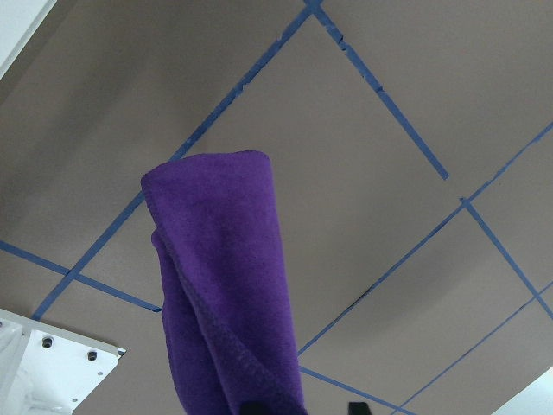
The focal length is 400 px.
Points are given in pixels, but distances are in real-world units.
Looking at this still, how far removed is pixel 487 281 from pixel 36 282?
29.37 inches

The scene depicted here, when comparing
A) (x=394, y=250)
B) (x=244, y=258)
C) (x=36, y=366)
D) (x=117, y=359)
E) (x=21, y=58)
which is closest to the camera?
(x=244, y=258)

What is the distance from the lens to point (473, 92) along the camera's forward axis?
1.701 ft

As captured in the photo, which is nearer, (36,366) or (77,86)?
(77,86)

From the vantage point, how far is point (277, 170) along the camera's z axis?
1.595ft

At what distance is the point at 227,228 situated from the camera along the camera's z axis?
0.820 feet

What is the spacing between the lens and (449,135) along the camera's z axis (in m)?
0.544

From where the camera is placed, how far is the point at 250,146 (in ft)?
1.501

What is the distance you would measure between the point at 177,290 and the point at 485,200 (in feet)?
1.820

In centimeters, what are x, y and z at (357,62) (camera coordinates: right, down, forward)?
(8.9, -16.3, 44.5)

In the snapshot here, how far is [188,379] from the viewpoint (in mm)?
239

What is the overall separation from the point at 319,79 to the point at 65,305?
40.4 centimetres

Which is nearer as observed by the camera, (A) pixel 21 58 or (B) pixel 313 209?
(A) pixel 21 58

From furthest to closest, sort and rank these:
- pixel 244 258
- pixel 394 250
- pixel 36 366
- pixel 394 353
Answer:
pixel 394 353, pixel 394 250, pixel 36 366, pixel 244 258

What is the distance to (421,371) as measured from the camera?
0.873 m

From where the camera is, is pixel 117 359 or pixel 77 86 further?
pixel 117 359

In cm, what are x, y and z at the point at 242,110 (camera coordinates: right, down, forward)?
(-3.7, -10.7, 43.2)

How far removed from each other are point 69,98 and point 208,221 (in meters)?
0.221

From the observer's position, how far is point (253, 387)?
0.192 m

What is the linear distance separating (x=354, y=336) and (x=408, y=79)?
453mm

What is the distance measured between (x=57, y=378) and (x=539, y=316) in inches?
38.39

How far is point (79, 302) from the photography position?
0.494 m

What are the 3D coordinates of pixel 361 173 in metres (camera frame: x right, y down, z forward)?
(0.112, -0.048, 0.531)
